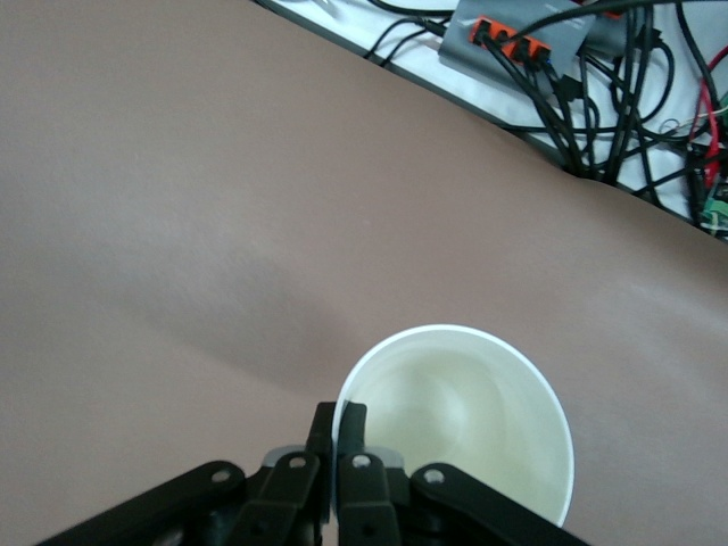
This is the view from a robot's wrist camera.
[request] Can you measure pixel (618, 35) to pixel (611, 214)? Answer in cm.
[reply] It's about 13.8cm.
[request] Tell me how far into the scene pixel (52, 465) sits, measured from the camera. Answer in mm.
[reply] About 301mm.
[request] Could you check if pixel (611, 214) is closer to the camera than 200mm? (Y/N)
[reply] N.
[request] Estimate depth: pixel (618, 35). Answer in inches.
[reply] It's 13.3in away.
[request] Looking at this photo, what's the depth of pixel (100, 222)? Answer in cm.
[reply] The camera is 31.7cm from pixel (100, 222).
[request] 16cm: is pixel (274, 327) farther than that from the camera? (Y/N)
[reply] Y.
